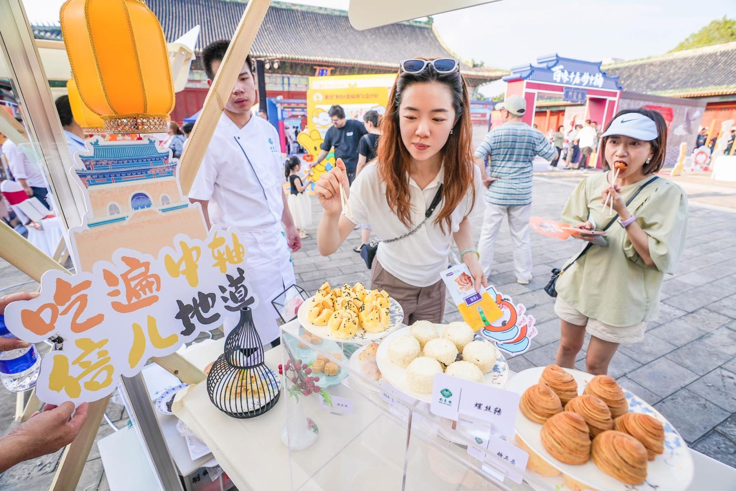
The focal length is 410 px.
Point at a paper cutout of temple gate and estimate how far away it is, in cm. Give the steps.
Position in the image: (129, 201)
Edges: (84, 270), (165, 148)
Size in the image = sqrt((165 - 84)**2 + (270 - 148)**2) = 146 px
Physical size ~ 31.3 cm
Depth = focal length * physical size / size in the image = 410 * 31.3 / 146 = 87.9 cm
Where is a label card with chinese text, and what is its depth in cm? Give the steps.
Position in the image: (128, 312)
Edges: (43, 358), (244, 261)
Size in the image = sqrt((244 - 43)**2 + (358 - 261)**2) = 223 px
Physical size ~ 45.8 cm
Depth = focal length * physical size / size in the image = 410 * 45.8 / 223 = 84.2 cm
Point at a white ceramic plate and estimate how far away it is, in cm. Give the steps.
Position in the image: (400, 373)
Edges: (377, 362), (508, 371)
Size in the image = sqrt((508 - 377)**2 + (371 - 362)**2) = 131 px
Physical size ~ 27.0 cm
Depth = focal length * physical size / size in the image = 410 * 27.0 / 131 = 84.5 cm
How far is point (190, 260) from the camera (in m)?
0.913
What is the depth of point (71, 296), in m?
0.761
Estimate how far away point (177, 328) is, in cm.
91.8
